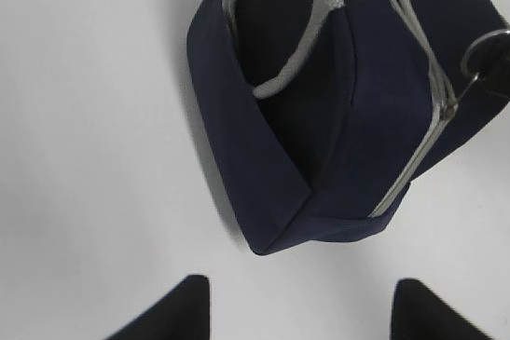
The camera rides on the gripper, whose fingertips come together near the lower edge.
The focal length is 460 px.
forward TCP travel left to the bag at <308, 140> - 18 centimeters
